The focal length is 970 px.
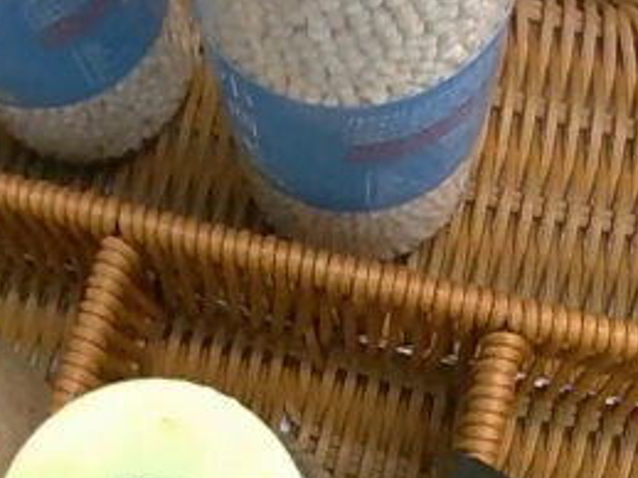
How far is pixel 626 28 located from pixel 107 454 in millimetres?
198

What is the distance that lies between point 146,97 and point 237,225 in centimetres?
4.0

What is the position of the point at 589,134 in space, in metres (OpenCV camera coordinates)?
(0.071, -0.027, 0.266)

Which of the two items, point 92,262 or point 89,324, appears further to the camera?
point 92,262

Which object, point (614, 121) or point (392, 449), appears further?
point (614, 121)

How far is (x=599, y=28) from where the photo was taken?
275 millimetres

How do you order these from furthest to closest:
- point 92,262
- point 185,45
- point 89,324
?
point 185,45
point 92,262
point 89,324

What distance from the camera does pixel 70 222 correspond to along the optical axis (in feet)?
0.679

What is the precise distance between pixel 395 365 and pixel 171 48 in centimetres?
9.6

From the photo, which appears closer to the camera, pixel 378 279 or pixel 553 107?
pixel 378 279

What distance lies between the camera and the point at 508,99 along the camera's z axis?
26.9cm

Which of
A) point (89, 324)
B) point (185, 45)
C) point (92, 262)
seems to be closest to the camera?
point (89, 324)

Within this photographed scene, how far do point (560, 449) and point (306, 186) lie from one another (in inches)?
3.61

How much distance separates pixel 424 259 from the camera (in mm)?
256

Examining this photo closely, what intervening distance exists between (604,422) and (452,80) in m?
0.107

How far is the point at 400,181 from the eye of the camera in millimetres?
206

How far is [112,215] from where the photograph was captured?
20.5 cm

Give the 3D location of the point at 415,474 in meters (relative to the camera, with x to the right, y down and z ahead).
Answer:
(0.024, 0.058, 0.237)

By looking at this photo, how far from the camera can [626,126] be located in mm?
265

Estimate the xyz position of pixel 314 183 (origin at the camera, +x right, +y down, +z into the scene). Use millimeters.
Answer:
(-1, -11, 206)

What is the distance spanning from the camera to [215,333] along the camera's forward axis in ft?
0.813

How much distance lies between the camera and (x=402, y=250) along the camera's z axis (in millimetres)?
249

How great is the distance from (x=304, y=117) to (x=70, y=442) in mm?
73
